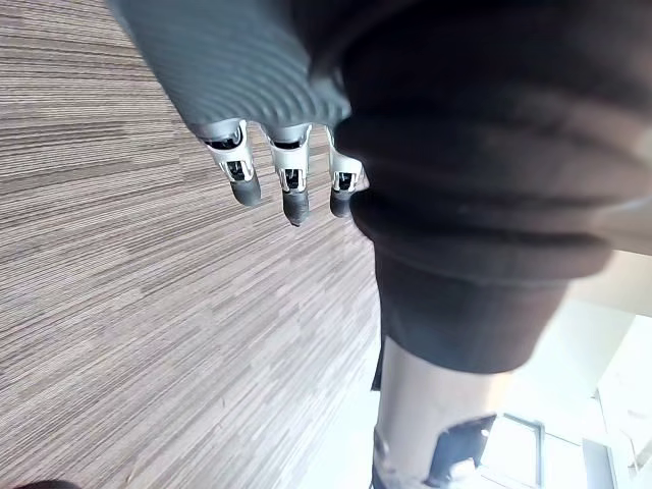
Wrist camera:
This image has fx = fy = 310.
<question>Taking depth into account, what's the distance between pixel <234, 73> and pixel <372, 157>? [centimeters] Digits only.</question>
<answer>4.5</answer>
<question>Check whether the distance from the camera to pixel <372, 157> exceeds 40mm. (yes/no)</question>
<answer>Yes</answer>
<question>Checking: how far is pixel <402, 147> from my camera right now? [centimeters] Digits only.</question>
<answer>6.4</answer>
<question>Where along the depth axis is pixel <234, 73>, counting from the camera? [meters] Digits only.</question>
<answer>0.080</answer>
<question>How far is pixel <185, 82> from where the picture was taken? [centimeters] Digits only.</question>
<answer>8.5</answer>
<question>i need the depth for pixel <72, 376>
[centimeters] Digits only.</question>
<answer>61.4</answer>
